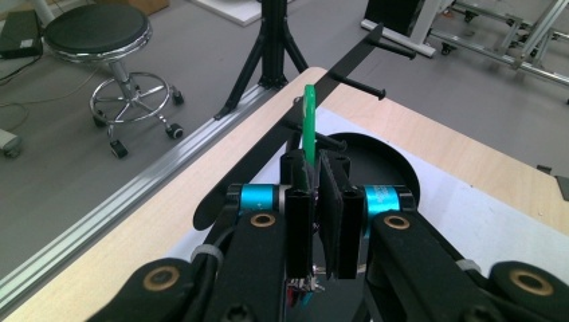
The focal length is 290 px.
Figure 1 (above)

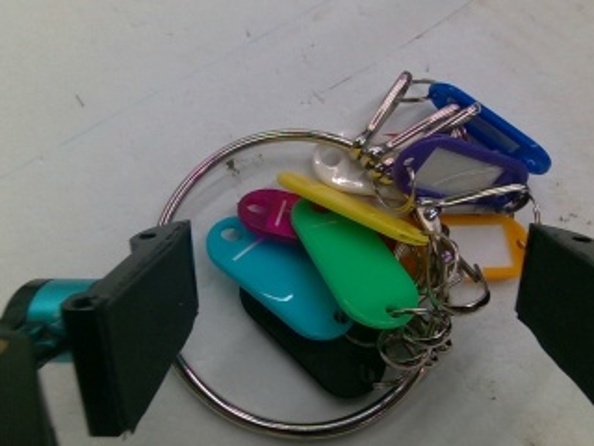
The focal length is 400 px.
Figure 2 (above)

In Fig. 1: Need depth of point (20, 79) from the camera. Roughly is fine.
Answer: 1.43 m.
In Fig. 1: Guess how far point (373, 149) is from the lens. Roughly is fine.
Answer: 0.42 m.
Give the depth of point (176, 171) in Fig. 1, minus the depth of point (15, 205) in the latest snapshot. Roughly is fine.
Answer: 1.03 m.
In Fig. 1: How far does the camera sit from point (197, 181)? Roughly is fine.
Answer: 0.40 m.
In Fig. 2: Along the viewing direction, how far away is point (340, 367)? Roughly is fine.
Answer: 0.11 m.
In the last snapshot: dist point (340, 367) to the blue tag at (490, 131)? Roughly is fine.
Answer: 0.09 m.
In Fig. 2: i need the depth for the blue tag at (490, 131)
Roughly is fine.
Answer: 0.13 m.
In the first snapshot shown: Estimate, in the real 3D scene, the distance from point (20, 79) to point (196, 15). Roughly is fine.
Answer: 1.03 m.
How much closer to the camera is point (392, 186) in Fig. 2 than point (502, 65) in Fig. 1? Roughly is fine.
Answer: 1.52 m.
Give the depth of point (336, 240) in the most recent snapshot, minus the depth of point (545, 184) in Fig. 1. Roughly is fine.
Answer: -0.32 m.
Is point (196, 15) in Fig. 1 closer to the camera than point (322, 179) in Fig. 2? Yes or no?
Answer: No.
